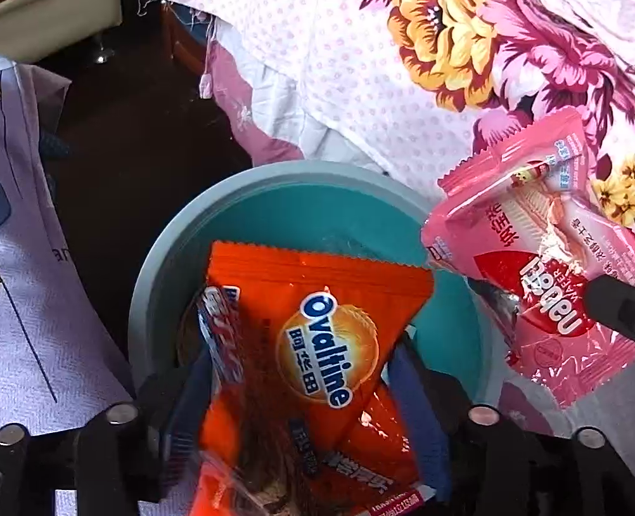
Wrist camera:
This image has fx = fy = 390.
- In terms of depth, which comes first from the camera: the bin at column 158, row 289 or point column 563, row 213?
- Point column 563, row 213.
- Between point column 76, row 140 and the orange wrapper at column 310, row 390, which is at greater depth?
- Point column 76, row 140.
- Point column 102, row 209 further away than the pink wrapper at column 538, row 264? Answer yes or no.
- Yes.
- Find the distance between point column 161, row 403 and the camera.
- 0.081 meters.
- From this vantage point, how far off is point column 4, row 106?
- 0.205 meters.
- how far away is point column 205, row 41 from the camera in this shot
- 0.492 meters.
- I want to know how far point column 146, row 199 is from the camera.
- 0.743 meters.
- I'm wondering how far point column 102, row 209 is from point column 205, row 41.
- 0.420 meters.
